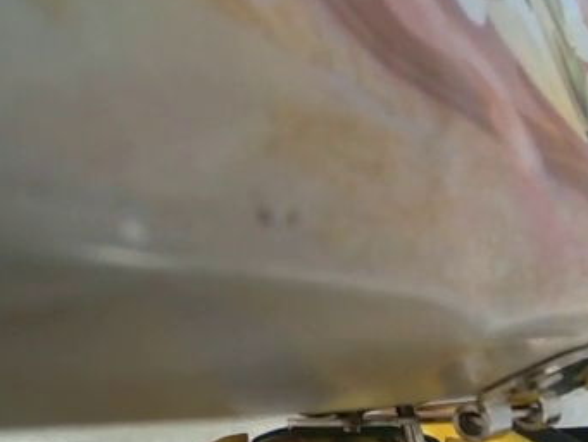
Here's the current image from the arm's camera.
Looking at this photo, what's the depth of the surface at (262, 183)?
about 49 mm
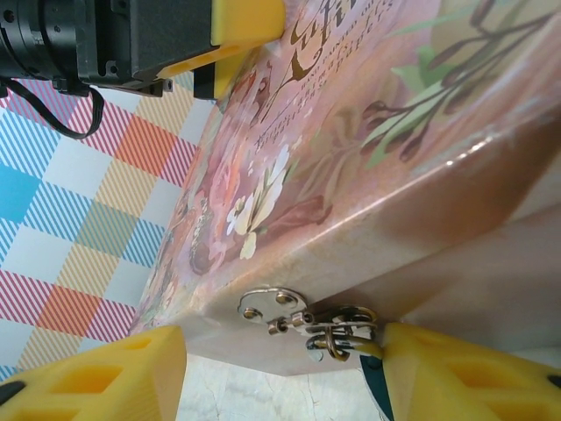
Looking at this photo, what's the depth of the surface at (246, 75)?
about 185 mm
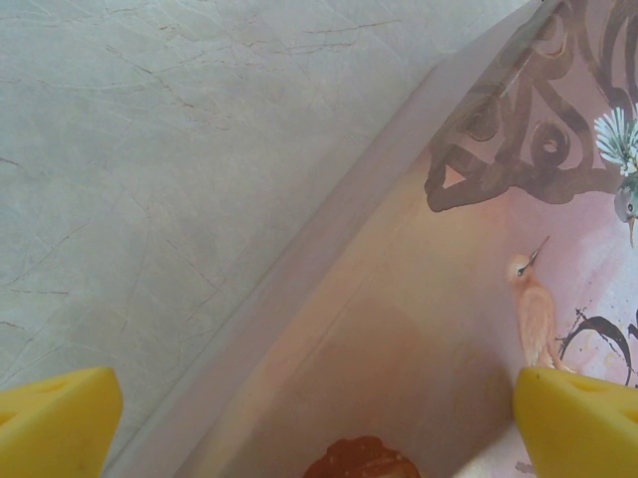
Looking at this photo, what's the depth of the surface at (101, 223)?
about 139 mm
